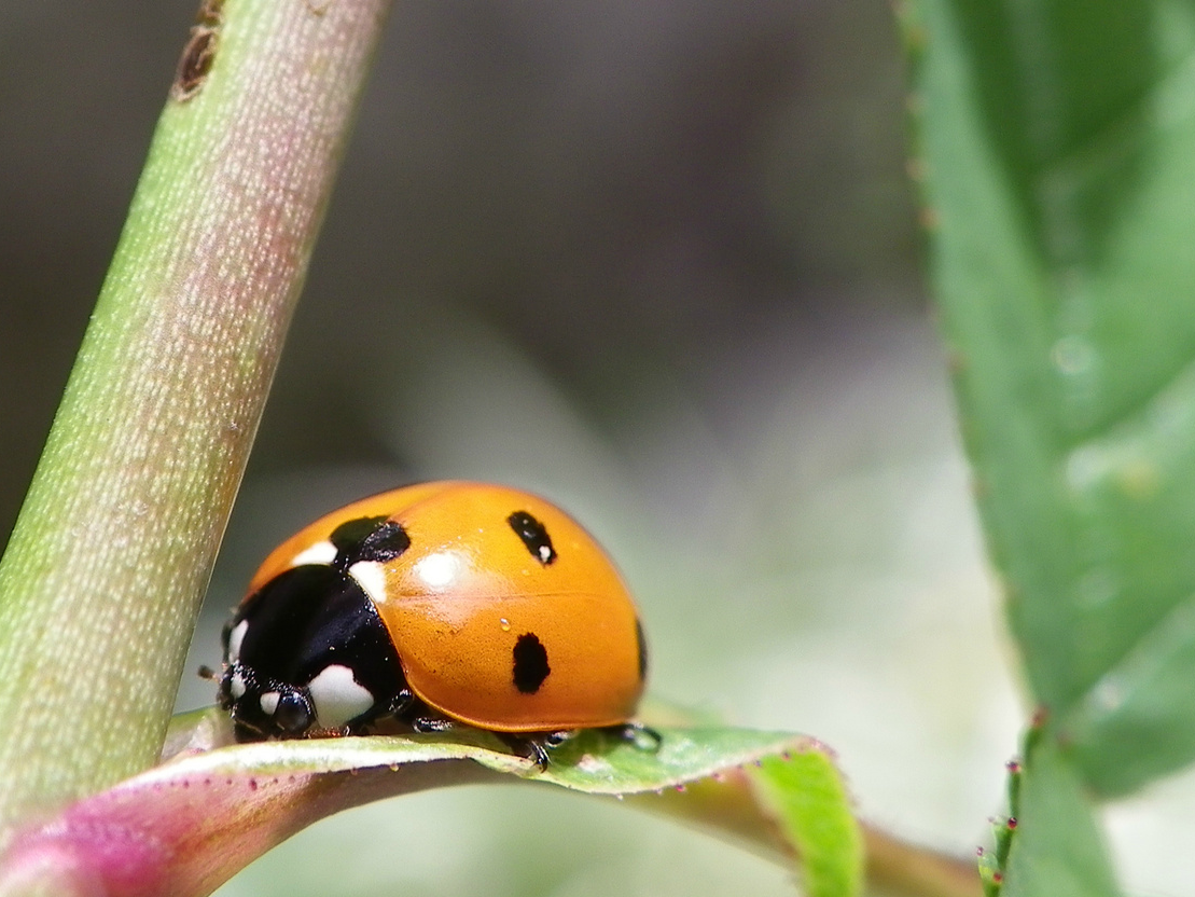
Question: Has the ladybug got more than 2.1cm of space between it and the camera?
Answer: Yes.

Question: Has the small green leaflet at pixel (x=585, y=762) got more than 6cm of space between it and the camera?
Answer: No.

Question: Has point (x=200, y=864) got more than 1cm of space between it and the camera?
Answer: Yes.

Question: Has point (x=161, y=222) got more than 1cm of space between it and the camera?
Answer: Yes.

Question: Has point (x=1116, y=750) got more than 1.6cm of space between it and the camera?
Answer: Yes.

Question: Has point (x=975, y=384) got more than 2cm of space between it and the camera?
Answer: Yes.

